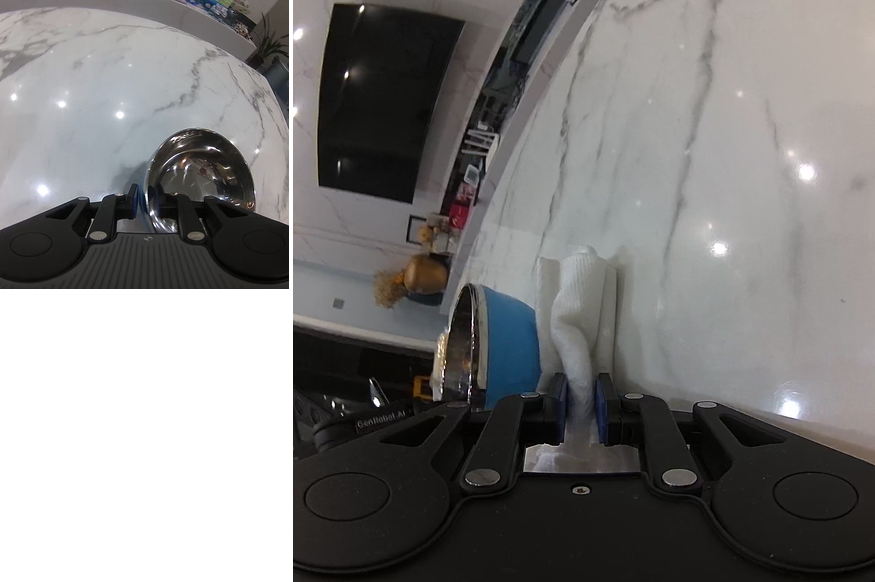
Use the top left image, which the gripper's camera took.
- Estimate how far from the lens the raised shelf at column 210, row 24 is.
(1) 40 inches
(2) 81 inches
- 1
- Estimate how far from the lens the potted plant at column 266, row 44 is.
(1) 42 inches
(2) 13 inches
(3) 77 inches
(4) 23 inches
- 1
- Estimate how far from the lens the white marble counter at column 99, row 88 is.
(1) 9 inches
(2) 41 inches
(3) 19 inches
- 1
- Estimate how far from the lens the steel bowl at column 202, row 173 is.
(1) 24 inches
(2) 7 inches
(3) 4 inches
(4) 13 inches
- 2
